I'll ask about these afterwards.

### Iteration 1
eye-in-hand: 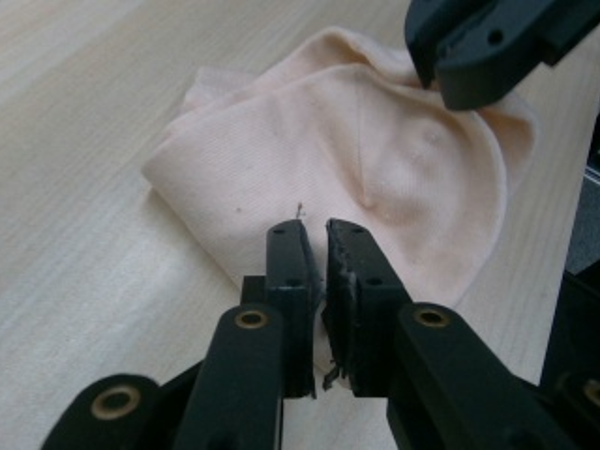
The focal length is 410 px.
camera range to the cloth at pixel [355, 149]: 127mm
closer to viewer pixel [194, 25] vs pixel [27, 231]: Pixel [27, 231]
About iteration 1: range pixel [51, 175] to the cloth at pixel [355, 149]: 92mm
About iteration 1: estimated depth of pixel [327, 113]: 128mm

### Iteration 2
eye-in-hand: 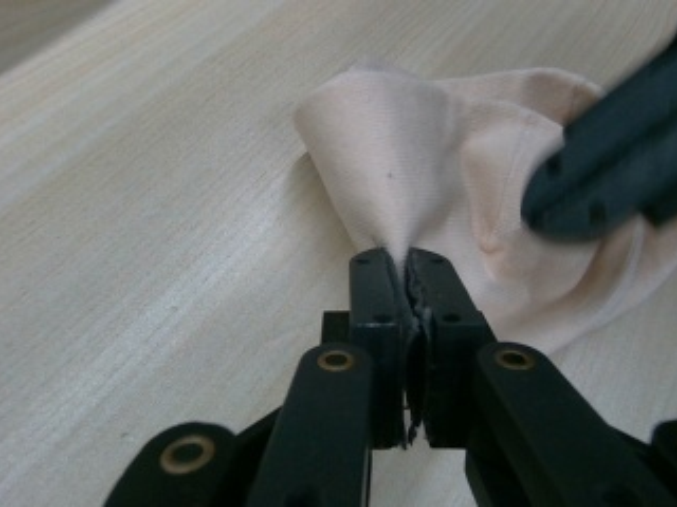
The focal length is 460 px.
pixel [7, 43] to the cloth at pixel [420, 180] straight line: 126mm
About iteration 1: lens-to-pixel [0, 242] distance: 107mm
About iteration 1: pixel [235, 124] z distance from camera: 101mm
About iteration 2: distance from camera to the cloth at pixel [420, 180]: 105mm
